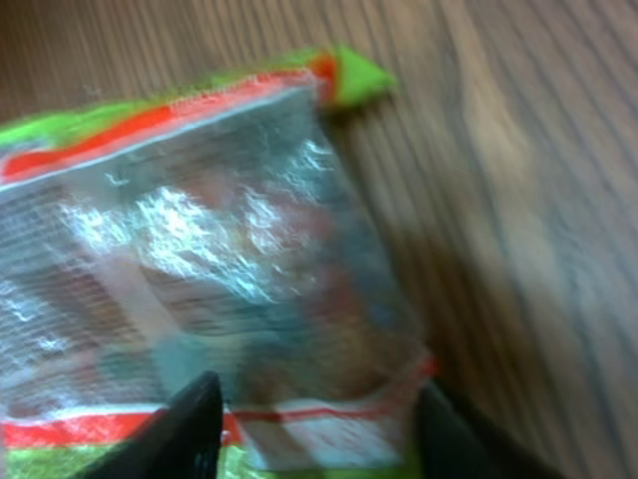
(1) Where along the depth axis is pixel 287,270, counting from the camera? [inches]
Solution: 3.6 in.
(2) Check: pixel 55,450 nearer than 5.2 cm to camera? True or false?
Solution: False.
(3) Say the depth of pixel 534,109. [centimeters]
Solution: 11.4 cm.
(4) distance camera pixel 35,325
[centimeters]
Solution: 10.9 cm.
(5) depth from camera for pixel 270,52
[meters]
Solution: 0.131 m.
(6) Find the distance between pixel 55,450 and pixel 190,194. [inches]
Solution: 3.3 in.
